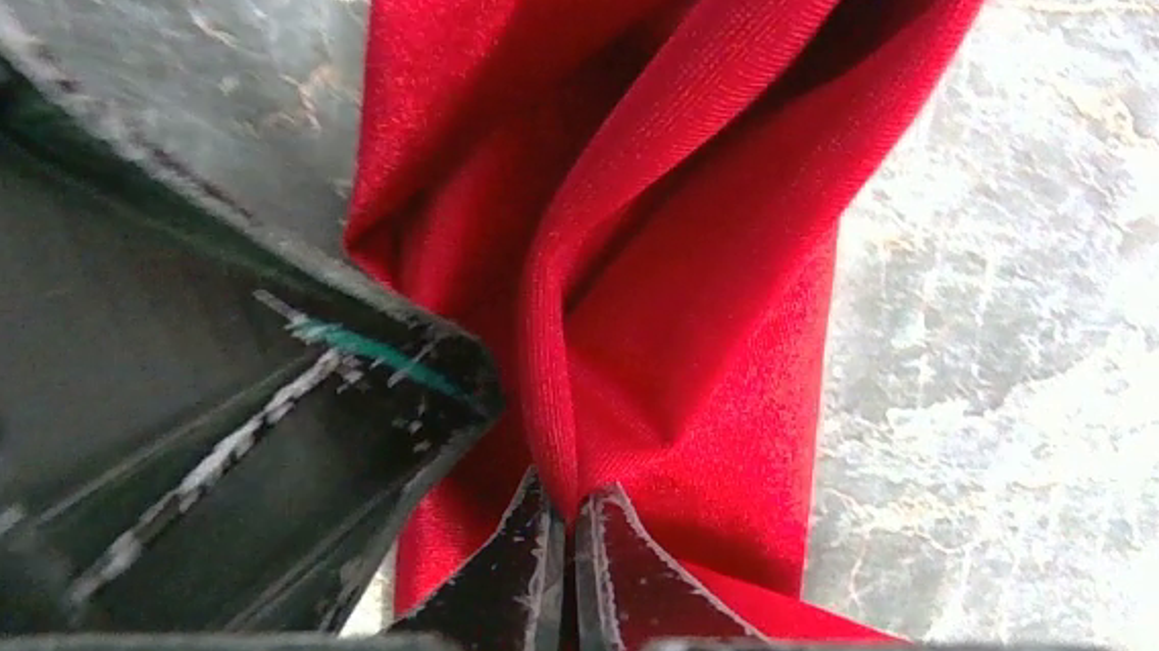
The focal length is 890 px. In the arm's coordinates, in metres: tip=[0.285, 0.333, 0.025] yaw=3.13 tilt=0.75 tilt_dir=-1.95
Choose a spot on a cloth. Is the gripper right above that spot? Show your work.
Cloth: pixel (566, 113)
Spot straight below the gripper: (548, 457)
Gap right in the picture ≈ 0.000 m
Gap up in the picture ≈ 0.061 m
Picture right, in the arm's axes = (cos(yaw), sin(yaw)) = (cos(3.13), sin(3.13)) = (-1.000, 0.012)
Picture up, in the arm's axes = (-sin(yaw), cos(yaw)) = (-0.012, -1.000)
Move = gap right * picture right + gap up * picture up = 0.000 * (-1.000, 0.012) + 0.061 * (-0.012, -1.000) = (-0.001, -0.061) m
Target = tip + move = (0.285, 0.333) + (-0.001, -0.061) = (0.284, 0.272) m
Length of the move = sqrt((-0.001)^2 + (-0.061)^2) = 0.061 m
Lined up (within 0.02 m)? 0.061 >= 0.02, so no
